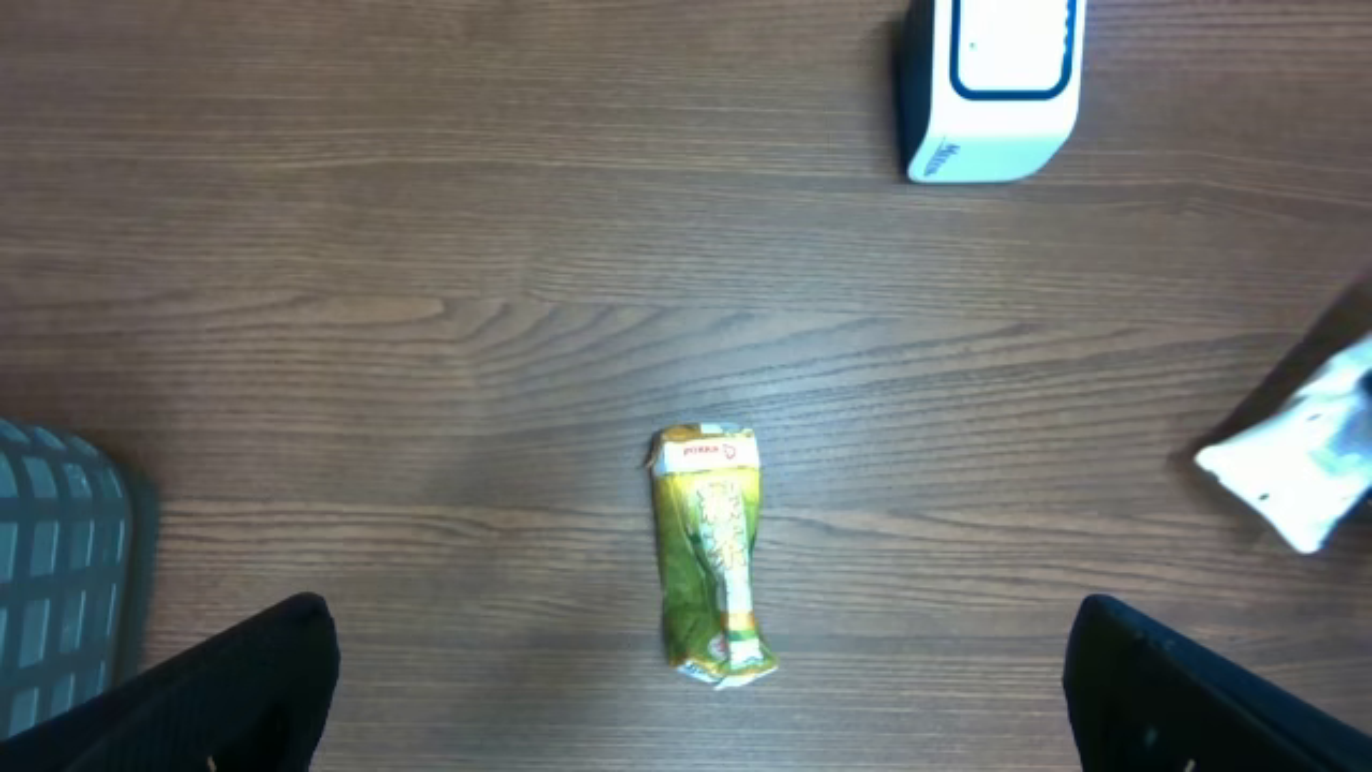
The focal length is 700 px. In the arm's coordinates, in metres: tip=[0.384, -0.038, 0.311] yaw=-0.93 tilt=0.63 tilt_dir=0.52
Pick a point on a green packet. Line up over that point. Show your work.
Green packet: at (708, 470)
Spot straight below the gripper: (638, 536)
Error right in the picture ≈ 0.036 m
Error up in the picture ≈ 0.037 m
Picture right, in the arm's axes = (cos(yaw), sin(yaw)) = (cos(-0.93), sin(-0.93)) = (0.598, -0.802)
Picture up, in the arm's axes = (-sin(yaw), cos(yaw)) = (0.802, 0.598)
Move = error right * picture right + error up * picture up = 0.036 * (0.598, -0.802) + 0.037 * (0.802, 0.598) = (0.051, -0.007) m
Goal = tip + move = (0.384, -0.038) + (0.051, -0.007) = (0.435, -0.045) m
Length of the move = sqrt(0.051^2 + (-0.007)^2) = 0.051 m
Lined up before moving (within 0.02 m)? 0.051 >= 0.02, so no
